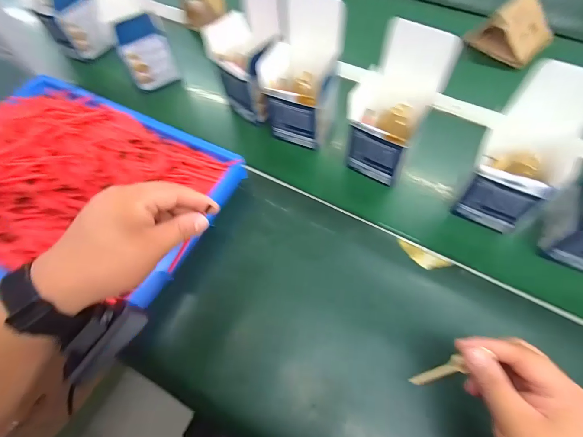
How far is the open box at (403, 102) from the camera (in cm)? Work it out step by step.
Edges: (430, 26), (353, 170)
True size ≈ 21.8 cm
Size in pixels = √((430 − 353)² + (170 − 26)²) = 163 px
Focal length ≈ 310 px
Distance = focal length × true size / size in pixels = 310 × 21.8 / 163 = 41.5 cm
